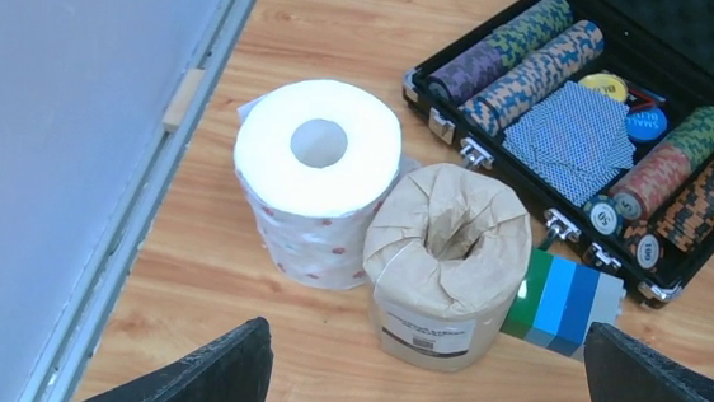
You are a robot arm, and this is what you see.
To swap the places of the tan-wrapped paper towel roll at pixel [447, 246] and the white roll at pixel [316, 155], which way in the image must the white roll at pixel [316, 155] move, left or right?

right

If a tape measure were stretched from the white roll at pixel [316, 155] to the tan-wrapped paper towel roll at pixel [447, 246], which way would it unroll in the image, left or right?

right

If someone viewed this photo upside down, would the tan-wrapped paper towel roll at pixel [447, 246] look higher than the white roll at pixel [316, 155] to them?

yes

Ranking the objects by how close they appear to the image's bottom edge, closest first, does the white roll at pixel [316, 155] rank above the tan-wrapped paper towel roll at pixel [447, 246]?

no

